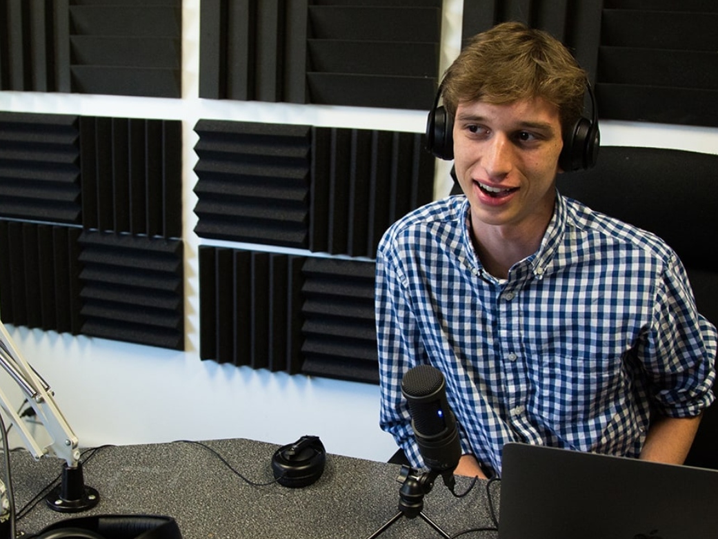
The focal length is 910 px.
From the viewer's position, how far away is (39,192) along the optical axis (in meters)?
3.11

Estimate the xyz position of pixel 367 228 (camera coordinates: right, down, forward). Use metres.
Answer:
(0.02, -0.12, 2.72)

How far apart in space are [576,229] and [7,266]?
2.32m

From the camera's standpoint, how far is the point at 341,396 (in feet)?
9.42

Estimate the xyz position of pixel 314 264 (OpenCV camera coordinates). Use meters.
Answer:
(-0.14, -0.01, 2.79)

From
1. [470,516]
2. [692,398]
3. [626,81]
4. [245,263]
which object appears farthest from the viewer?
[245,263]

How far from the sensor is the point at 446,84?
1.55m

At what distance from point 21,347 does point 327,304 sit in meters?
1.23

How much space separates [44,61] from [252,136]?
82 centimetres

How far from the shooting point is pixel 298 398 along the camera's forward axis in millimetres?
2926

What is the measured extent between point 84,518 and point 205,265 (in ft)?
6.15

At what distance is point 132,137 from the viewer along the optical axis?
2.96m

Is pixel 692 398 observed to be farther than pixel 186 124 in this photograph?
No

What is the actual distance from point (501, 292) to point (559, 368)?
163mm

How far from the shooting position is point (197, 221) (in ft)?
9.65

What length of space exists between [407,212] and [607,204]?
1.06m

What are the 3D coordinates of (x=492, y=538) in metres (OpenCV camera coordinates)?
(0.18, 0.36, 1.22)

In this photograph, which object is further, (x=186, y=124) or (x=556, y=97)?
(x=186, y=124)

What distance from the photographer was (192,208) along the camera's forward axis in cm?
295

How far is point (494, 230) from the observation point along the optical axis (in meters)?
1.58

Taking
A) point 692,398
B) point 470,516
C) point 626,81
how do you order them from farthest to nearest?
point 626,81 → point 692,398 → point 470,516

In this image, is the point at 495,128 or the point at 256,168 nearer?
the point at 495,128

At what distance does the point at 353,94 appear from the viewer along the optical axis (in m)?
2.67
